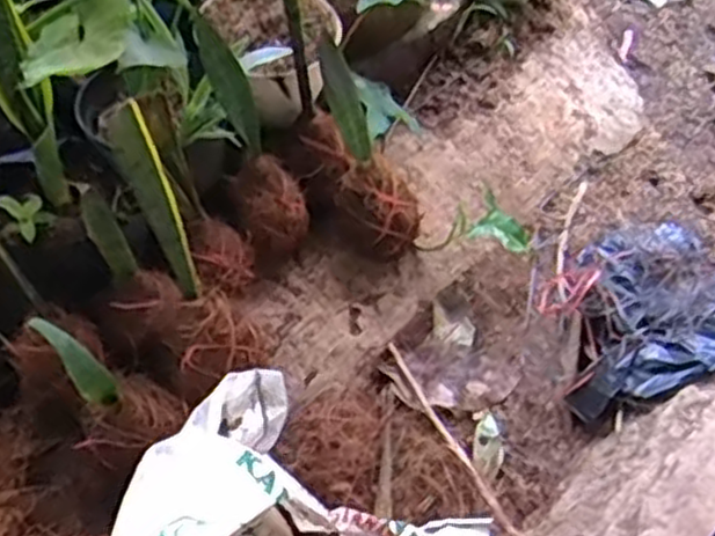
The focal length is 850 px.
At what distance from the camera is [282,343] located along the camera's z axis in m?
0.84

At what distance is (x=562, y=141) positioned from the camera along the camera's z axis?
100.5 cm

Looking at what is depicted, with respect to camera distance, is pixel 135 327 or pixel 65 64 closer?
pixel 65 64

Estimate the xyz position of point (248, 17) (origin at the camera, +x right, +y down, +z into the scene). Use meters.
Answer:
(-0.113, -0.261, 0.881)

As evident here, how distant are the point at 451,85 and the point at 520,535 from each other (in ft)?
1.81

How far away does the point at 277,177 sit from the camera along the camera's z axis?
0.84 metres

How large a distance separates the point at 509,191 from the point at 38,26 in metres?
0.55

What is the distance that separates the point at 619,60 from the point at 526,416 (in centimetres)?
53.8

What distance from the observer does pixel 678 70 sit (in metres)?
1.12

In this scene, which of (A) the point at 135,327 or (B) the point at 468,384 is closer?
(A) the point at 135,327

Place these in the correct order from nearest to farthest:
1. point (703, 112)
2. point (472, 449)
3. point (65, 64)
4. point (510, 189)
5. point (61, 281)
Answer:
point (65, 64)
point (61, 281)
point (472, 449)
point (510, 189)
point (703, 112)

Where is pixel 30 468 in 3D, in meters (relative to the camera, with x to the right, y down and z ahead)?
(-0.281, 0.172, 0.734)

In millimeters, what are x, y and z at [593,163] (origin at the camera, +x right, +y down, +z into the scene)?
(281, -124, 1013)

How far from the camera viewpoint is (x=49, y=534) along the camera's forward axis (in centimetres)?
66.5

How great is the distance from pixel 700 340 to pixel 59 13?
64.4cm

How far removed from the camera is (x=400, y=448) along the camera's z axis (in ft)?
2.69

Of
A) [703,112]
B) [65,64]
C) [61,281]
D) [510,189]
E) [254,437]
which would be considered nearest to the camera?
[65,64]

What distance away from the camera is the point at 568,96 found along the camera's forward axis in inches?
41.34

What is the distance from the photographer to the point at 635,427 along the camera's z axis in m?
0.81

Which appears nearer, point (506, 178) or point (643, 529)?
point (643, 529)

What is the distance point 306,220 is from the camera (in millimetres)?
874

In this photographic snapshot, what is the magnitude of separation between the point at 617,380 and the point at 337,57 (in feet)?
1.34

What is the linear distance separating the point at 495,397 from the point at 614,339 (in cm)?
13.0
